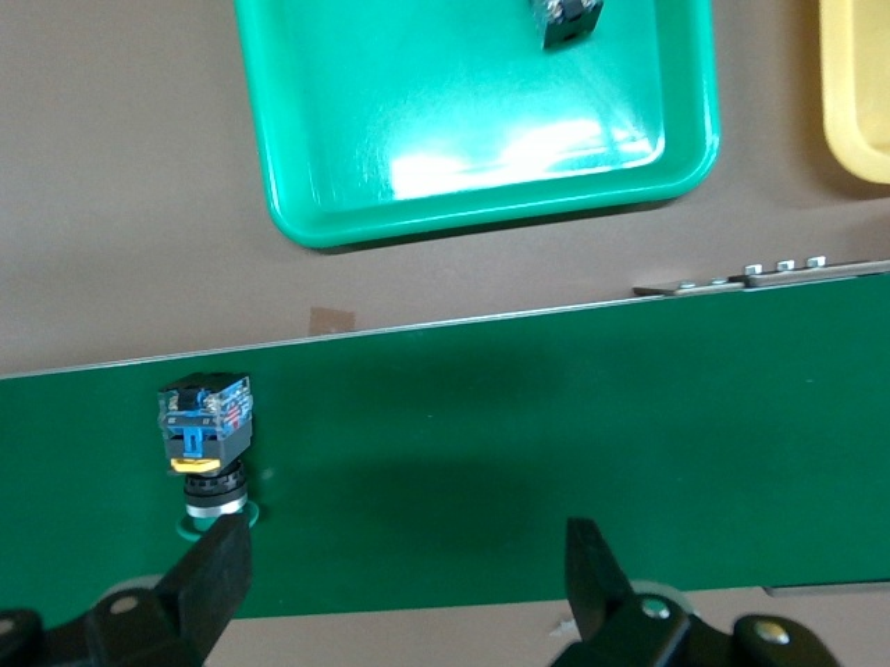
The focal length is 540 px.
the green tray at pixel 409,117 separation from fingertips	245 mm
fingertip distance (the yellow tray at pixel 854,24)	345 mm
